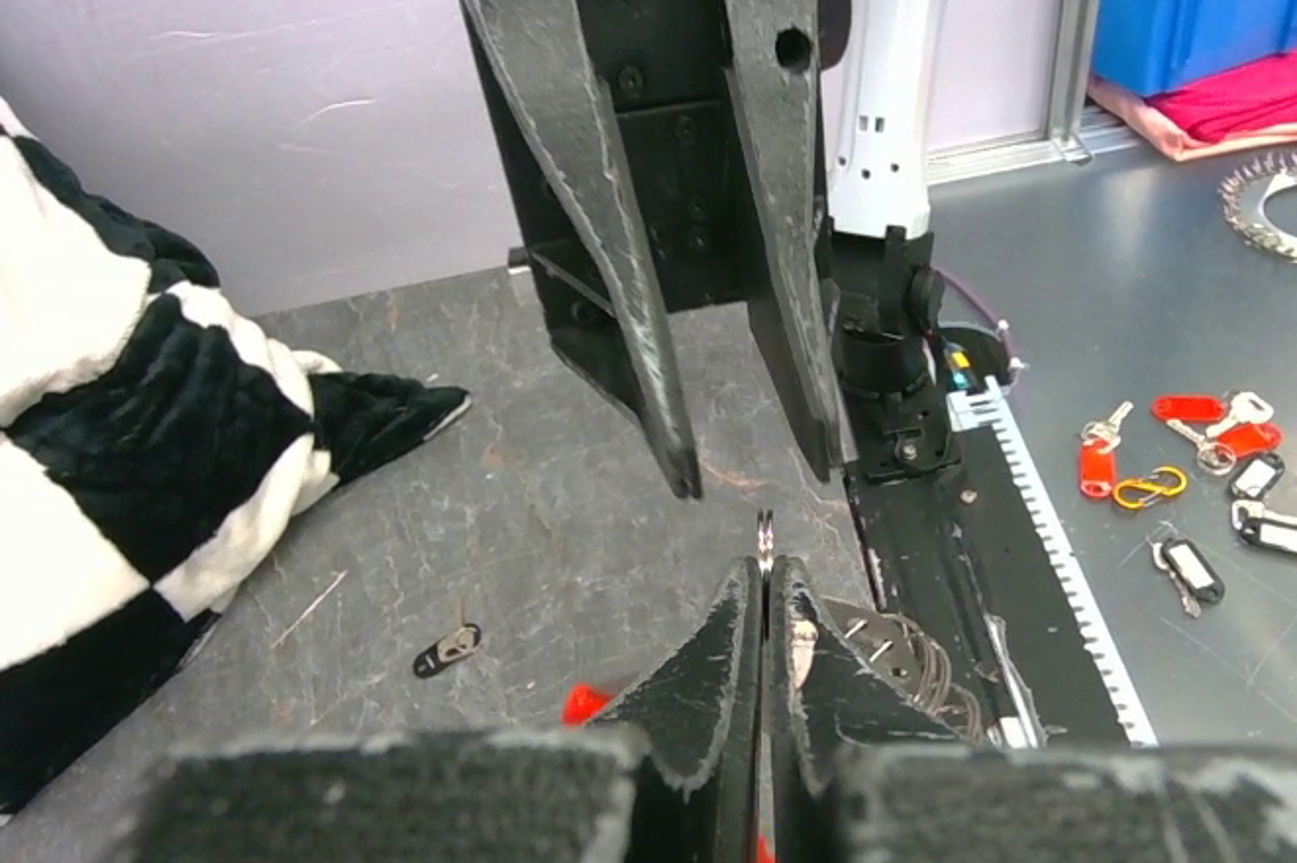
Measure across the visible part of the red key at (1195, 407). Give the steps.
Actual size ≈ 5.1 cm
Edge pixels: (1152, 407), (1227, 407)
Size in the image = 1227 - 1152 = 75 px
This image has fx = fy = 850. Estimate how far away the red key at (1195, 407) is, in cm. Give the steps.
Depth = focal length × actual size / size in the image = 850 × 5.1 / 75 = 57.8 cm
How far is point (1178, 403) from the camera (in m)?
0.610
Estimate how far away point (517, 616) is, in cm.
57.1
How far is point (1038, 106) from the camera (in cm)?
83.7
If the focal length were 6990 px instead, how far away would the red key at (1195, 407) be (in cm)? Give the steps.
Depth = focal length × actual size / size in the image = 6990 × 5.1 / 75 = 475.3 cm
